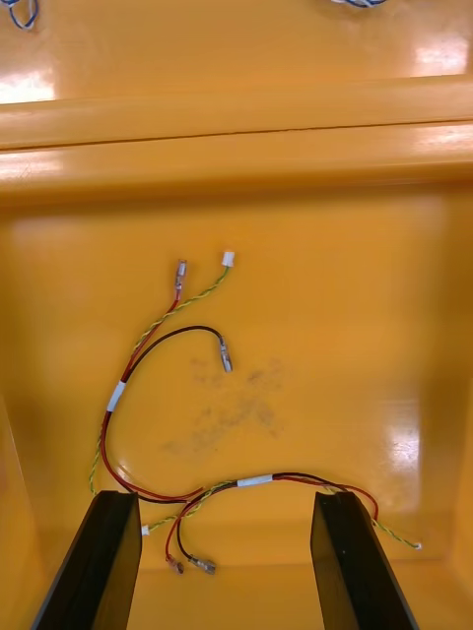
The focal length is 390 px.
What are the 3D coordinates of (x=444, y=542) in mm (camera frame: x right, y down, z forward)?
(157, 165, 278)

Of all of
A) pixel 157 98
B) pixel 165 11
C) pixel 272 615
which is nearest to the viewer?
pixel 157 98

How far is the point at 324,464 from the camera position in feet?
0.850

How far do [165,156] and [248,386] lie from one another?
14.7 centimetres

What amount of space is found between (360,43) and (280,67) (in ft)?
0.133

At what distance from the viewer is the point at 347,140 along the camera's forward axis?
0.144 meters

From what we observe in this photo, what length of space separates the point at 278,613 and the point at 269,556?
3.4 centimetres

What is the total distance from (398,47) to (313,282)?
0.124 metres

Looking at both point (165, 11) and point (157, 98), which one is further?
point (165, 11)

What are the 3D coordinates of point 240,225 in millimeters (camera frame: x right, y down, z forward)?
(7, -49, 215)

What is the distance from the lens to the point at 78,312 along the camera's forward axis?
0.753 ft

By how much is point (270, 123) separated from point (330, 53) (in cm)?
8.4

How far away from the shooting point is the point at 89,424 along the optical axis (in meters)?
0.251

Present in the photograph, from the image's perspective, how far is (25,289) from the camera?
22.6 centimetres

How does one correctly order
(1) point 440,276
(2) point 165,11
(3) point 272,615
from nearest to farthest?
(2) point 165,11, (1) point 440,276, (3) point 272,615

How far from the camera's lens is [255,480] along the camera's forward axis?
26.0cm

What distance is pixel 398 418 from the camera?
250 millimetres

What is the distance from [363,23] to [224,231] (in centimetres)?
12.2

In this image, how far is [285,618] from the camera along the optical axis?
256mm

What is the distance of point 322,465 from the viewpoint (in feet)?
0.851

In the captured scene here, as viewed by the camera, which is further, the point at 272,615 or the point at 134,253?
the point at 272,615

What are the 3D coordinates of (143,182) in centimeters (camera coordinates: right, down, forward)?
(-3.3, -5.1, 15.1)

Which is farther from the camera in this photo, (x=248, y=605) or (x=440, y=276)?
(x=248, y=605)
